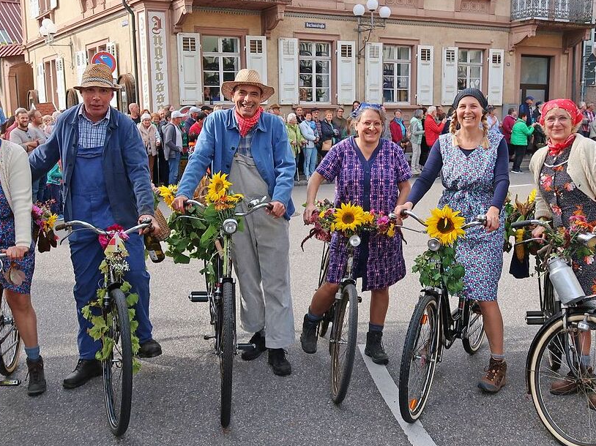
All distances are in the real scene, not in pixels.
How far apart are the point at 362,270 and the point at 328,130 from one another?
13671mm

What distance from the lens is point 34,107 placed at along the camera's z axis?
16975 mm

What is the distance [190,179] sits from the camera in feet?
15.1

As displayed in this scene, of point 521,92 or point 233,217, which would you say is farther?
point 521,92

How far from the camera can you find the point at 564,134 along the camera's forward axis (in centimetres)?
419

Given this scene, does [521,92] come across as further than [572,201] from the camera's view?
Yes

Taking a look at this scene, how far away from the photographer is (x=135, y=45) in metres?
19.9

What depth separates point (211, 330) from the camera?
5.62m

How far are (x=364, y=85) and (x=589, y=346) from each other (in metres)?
19.9

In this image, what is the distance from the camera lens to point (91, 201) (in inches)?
175

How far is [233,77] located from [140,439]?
701 inches

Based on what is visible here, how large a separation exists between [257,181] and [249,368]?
4.16 feet

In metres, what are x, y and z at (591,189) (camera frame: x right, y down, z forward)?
(1.67, -0.19, 4.11)

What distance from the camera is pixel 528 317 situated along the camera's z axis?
4.07 m

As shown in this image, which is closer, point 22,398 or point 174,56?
point 22,398

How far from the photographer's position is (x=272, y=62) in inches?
842

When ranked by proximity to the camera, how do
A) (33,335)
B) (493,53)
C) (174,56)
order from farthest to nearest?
1. (493,53)
2. (174,56)
3. (33,335)

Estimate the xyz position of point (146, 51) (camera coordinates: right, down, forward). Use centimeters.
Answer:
(-415, -471, 1954)

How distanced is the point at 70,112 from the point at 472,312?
2.92 meters

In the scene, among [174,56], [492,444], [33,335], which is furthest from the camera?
[174,56]

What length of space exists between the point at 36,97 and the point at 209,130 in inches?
877

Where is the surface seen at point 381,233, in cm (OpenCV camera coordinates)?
(52, 7, 442)

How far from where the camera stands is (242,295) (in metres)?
4.83
